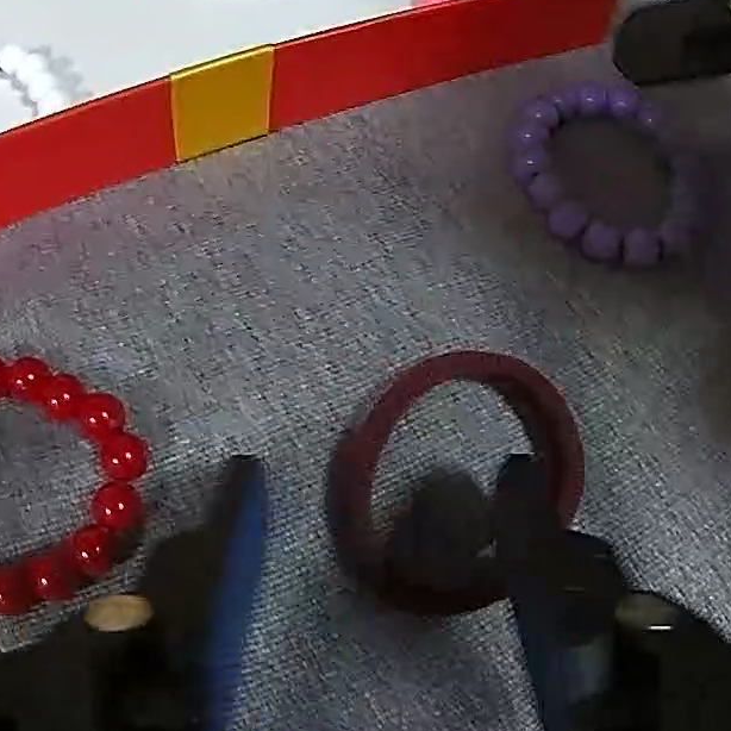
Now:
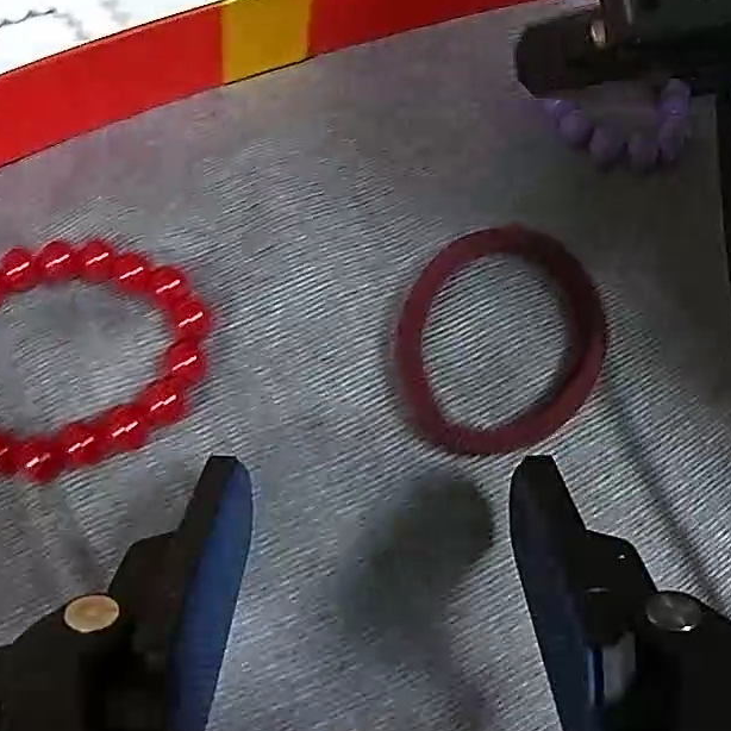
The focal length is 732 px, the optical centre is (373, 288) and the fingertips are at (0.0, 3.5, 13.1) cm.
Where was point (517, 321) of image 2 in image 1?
[485, 461]
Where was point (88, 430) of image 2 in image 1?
[14, 574]
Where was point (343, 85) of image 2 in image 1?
[308, 165]
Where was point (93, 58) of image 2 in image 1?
[37, 137]
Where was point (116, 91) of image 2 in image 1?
[62, 170]
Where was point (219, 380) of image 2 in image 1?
[154, 522]
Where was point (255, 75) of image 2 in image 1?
[212, 153]
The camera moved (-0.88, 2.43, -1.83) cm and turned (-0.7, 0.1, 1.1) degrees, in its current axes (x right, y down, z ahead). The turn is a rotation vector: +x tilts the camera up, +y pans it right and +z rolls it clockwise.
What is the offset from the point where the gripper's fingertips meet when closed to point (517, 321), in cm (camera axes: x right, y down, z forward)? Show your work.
Match in image 1: (485, 461)
Lens distortion: small
Corrected for the turn = (485, 461) rotated by (0.7, -0.1, -1.1) degrees = (487, 449)
Disparity in y = 449 − 321 = 128 px
Pixels from centre = 449 − 288 = 161 px
Depth = (focal length × move down − pixels from centre × move ahead) / disparity = (732 × 2.43 − 161 × (-1.83)) / 128 = (1778.76 − (-294.63)) / 128 = 2073.39 / 128 = 16.2 cm
Right of the camera = (x − centre x) × depth / focal length = (517 − 373) × 16.2 / 732 = 3.2 cm
Down from the camera = (y − centre y) × depth / focal length = (321 − 288) × 16.2 / 732 = 0.7 cm
From the fingertips = (right, down, depth) − fingertips = (3.2, 0.7, 16.2) − (0.0, 3.5, 13.1) = (3.2, -2.8, 3.1) cm
Between the fingers? no
